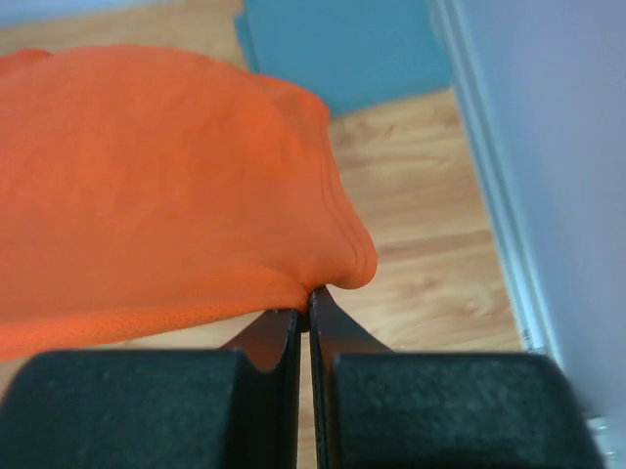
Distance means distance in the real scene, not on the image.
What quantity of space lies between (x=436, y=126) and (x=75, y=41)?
0.554m

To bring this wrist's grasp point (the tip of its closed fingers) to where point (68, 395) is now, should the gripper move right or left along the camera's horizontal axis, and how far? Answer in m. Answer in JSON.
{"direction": "left", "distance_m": 0.019}

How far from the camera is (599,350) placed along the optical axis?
438 millimetres

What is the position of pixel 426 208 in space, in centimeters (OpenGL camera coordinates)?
(16.3, 3.3, -52.2)

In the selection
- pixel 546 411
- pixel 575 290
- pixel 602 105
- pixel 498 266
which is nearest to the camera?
pixel 546 411

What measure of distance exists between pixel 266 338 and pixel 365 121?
50.2 cm

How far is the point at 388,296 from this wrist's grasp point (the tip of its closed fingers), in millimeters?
374

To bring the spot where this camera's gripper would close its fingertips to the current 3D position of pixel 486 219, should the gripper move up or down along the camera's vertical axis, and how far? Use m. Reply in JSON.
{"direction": "up", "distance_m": 0.039}

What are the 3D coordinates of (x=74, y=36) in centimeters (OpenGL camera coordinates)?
(-35.4, 29.8, -56.6)

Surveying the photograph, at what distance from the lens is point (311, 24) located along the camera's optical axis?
54.0 centimetres

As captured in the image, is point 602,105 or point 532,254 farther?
point 532,254

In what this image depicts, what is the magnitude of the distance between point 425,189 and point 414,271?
116 mm

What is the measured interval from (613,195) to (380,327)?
29.1 centimetres

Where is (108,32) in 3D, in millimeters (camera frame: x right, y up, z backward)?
(-304, 304, -567)

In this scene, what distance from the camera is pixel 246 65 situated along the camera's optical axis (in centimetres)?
55.8

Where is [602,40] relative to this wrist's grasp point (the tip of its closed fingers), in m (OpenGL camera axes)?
(0.275, 0.200, -0.201)

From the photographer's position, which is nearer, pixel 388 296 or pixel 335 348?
pixel 335 348

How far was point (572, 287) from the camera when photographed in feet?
1.496

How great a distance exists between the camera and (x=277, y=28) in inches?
21.14

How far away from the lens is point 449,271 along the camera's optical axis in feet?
1.664

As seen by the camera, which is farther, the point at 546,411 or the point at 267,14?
the point at 267,14

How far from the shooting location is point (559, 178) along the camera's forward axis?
1.438 feet

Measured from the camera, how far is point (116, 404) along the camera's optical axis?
0.031m

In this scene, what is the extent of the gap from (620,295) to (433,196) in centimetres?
23.4

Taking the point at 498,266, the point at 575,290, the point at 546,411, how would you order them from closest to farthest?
the point at 546,411, the point at 575,290, the point at 498,266

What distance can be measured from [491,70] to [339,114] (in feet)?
0.715

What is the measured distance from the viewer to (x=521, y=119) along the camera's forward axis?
0.482 metres
